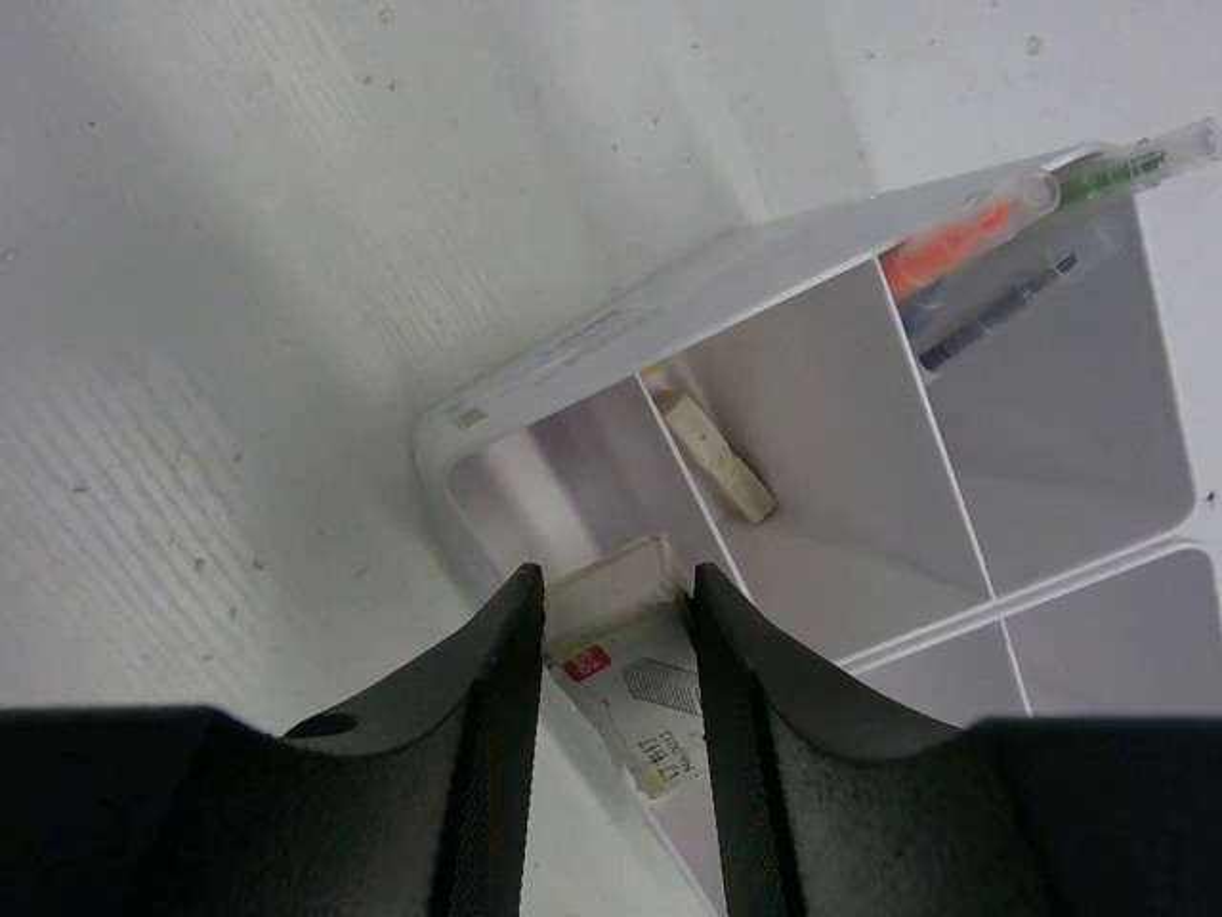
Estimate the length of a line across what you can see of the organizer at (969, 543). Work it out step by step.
Actual size ≈ 20.3 cm
Edges: (464, 576), (1179, 423)
Size in pixels = √((1179 - 464)² + (576 - 423)²) = 731 px
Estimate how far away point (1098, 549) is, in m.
0.182
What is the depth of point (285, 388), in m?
0.217
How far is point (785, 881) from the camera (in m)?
0.064
